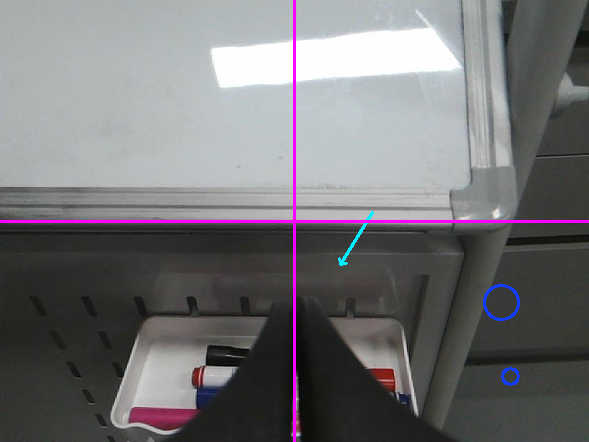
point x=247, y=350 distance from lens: 34.4 centimetres.
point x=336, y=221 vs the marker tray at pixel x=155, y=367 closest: Point x=336, y=221.
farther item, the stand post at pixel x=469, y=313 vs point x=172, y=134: The stand post at pixel x=469, y=313.
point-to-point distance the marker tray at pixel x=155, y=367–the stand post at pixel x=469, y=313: 22.9 centimetres.
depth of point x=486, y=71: 23.3 centimetres.
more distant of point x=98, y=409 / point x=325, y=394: Point x=98, y=409.
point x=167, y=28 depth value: 24.8 centimetres.
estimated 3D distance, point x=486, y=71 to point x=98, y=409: 44.1 centimetres.
